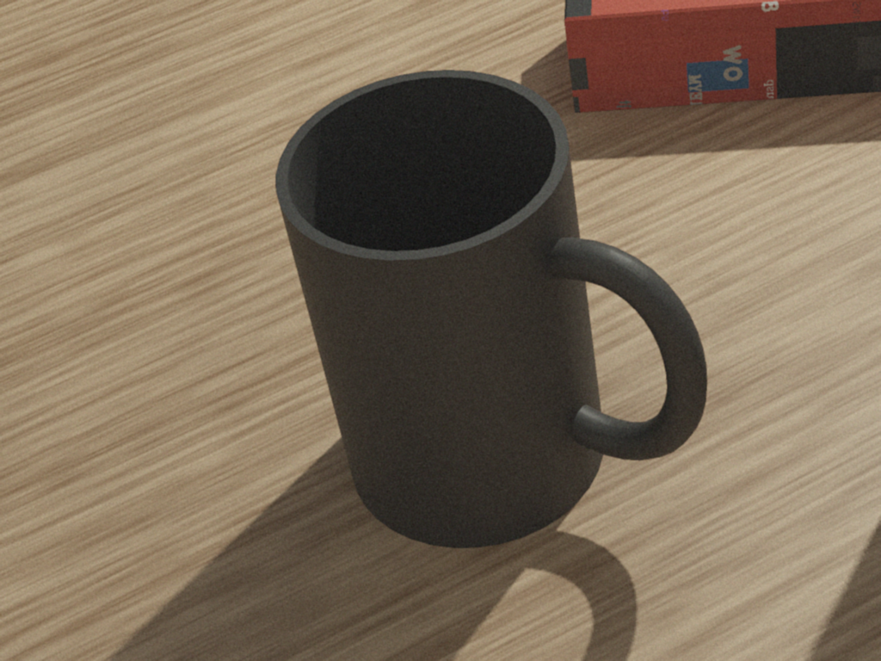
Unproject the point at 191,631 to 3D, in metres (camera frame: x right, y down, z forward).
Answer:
(-0.065, 0.078, 0.482)

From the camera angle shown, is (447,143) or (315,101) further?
(315,101)

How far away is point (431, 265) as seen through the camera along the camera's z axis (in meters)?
0.42

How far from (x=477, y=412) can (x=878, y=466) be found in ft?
0.37

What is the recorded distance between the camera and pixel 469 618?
1.548 feet

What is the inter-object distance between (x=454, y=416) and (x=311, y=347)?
108mm

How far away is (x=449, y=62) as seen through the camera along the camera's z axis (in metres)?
0.64

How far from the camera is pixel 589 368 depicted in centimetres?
47.8

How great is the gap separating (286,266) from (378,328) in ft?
0.49

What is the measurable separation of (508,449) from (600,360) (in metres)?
0.07

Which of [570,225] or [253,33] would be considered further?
[253,33]

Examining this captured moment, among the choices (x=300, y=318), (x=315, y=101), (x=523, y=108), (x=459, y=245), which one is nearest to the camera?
(x=459, y=245)

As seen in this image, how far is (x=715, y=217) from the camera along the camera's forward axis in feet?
1.86

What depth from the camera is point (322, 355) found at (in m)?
0.47

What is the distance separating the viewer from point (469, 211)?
0.49 metres

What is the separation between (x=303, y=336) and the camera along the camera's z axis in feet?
1.82

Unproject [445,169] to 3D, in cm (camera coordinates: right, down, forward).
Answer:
(0.1, -4.2, 48.6)
